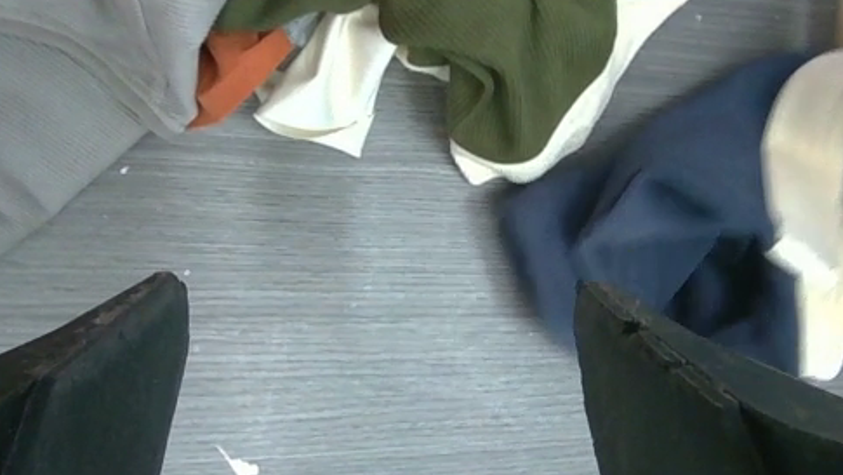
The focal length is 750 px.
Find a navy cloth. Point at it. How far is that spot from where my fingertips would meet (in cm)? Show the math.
Where the fingertips would meet: pixel (378, 291), depth ≈ 14.9 cm
Navy cloth: pixel (643, 221), depth ≈ 29.8 cm
Forward = object depth − fingertip depth = 29.8 − 14.9 = 14.9 cm
Right of the fingertips ≈ 10.3 cm
Down from the fingertips ≈ -1.0 cm
Total distance = √(forward² + right² + down²) = √(14.9² + 10.3² + (-1.0)²) = 18.1 cm
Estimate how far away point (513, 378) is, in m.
0.330
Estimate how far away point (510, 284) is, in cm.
32.7
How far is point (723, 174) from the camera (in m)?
0.312
